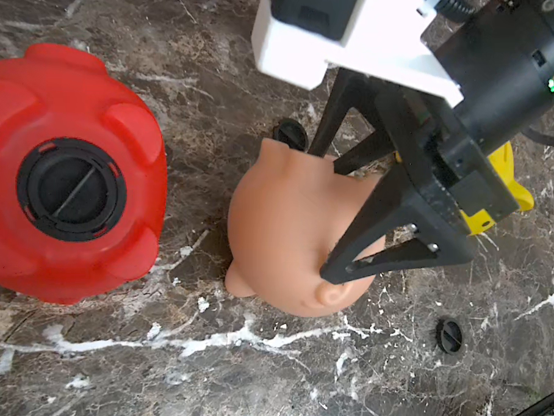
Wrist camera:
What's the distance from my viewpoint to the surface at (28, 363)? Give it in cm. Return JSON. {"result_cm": 24.3}
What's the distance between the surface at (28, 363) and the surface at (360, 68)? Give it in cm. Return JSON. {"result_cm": 24.1}
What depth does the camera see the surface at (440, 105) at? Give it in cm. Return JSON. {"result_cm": 18.9}
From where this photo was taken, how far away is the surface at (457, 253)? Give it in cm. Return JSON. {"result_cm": 20.4}
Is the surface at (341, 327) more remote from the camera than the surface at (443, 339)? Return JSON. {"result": false}
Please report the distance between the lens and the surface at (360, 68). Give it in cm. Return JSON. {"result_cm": 17.7}
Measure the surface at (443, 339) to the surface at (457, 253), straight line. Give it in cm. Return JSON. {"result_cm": 25.7}
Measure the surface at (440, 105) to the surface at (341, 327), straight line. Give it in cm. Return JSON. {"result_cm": 22.5}
